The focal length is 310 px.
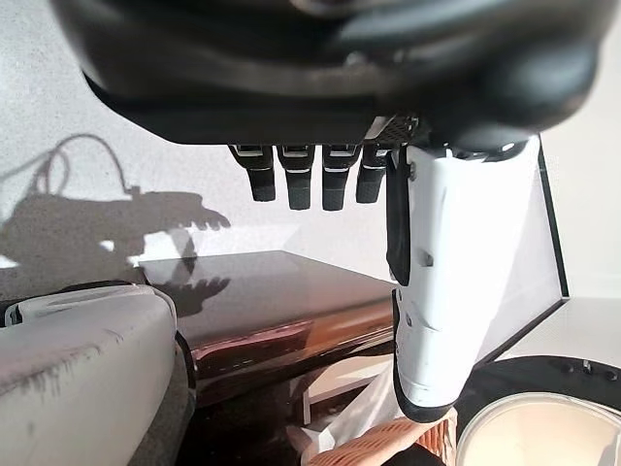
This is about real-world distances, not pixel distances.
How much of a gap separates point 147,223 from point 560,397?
0.547 metres

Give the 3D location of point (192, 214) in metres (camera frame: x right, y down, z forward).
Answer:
(-0.191, -0.021, 0.474)

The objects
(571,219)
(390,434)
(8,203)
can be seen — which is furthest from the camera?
(571,219)

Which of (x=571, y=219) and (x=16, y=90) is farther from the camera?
(x=571, y=219)

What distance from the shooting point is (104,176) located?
0.425 meters

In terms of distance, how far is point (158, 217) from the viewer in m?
0.453

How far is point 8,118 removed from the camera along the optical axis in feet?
1.237

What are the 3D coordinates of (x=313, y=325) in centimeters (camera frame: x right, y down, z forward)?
(-0.4, 7.6, 24.4)

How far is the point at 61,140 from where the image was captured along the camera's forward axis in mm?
404

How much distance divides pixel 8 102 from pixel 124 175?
145 mm

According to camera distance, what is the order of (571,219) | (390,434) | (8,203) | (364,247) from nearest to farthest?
(390,434)
(8,203)
(364,247)
(571,219)

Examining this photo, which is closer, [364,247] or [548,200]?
[364,247]

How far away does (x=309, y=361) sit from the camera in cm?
23.2

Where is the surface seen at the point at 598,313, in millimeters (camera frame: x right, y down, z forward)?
(829, 254, 929)

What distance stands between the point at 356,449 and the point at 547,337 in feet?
2.863

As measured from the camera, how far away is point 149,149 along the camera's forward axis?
451 mm

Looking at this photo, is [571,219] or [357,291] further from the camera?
[571,219]

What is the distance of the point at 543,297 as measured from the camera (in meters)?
1.047

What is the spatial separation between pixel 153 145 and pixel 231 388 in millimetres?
383

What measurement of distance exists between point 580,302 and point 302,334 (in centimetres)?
119.7

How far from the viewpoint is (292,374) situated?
224 mm

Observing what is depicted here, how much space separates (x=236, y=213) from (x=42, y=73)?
29.8 centimetres

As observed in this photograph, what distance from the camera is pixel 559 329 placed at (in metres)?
0.879
